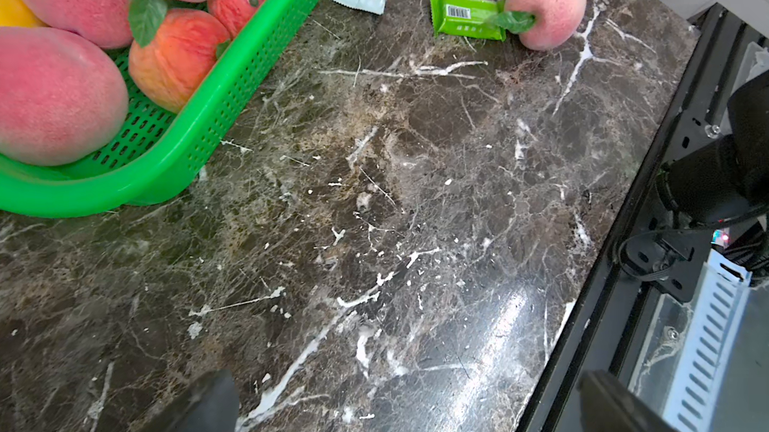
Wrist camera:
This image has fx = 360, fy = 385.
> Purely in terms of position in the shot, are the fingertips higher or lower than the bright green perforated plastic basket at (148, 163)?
lower
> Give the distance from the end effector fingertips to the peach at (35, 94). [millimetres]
252 mm
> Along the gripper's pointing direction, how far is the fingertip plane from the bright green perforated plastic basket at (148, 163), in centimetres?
10.4 cm
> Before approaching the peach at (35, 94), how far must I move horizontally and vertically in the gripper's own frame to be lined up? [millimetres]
208 mm to the left, 39 mm up
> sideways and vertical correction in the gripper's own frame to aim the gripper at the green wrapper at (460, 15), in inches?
2.3 in to the right, 2.6 in up
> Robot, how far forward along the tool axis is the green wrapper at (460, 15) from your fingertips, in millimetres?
344 mm
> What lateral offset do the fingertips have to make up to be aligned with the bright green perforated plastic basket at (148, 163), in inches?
5.1 in to the left
